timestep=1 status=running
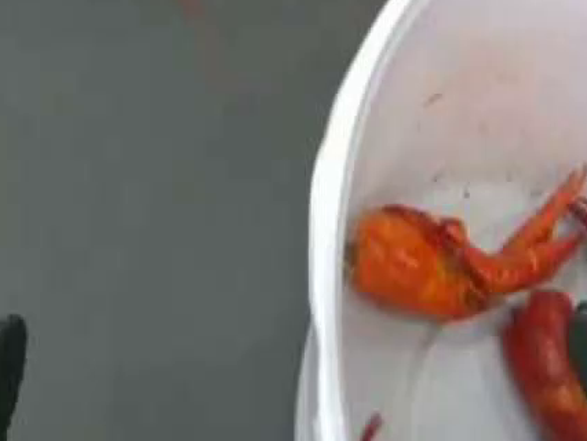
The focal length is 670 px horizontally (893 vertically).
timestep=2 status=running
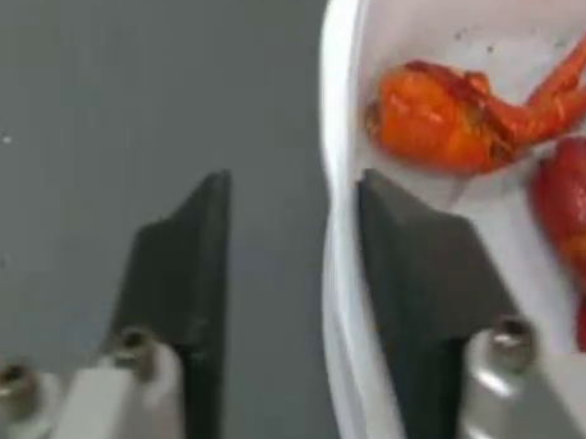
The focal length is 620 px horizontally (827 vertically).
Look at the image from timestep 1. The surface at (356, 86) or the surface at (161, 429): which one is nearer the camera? the surface at (356, 86)
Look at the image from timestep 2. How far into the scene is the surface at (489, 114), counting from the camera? 0.222 metres
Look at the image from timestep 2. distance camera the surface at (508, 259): 0.234 metres
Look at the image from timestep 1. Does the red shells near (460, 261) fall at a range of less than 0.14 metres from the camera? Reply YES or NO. NO
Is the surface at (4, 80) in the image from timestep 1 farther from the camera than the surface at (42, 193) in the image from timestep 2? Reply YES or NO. YES
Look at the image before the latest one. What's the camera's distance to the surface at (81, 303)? 0.219 metres
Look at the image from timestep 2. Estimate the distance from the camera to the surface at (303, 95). 0.235 metres
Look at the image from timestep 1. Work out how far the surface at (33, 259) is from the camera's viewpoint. 0.219 metres
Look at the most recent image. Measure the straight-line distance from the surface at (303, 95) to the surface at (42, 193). 0.098 metres
